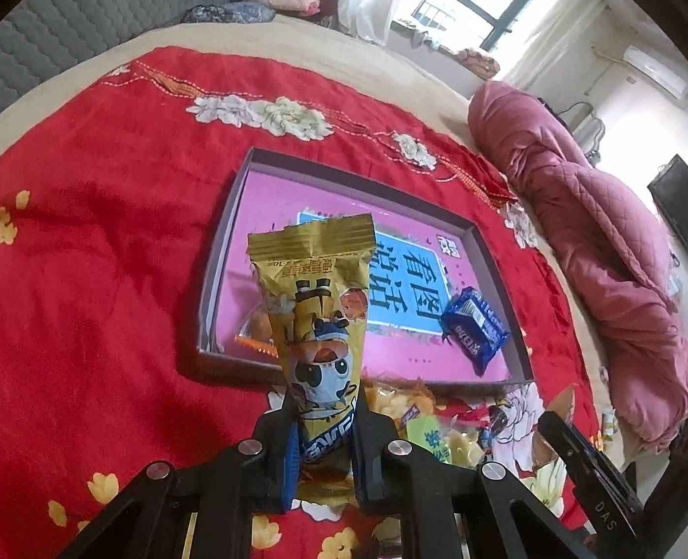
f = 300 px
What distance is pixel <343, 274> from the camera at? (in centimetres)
Close to 8.7 cm.

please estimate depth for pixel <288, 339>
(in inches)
I'd say 3.4 in.

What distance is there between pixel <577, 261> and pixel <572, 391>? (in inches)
Estimated: 23.0 in.

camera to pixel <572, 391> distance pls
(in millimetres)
About 166 mm.

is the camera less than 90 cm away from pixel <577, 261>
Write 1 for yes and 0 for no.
1

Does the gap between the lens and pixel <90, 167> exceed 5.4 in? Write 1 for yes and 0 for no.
1

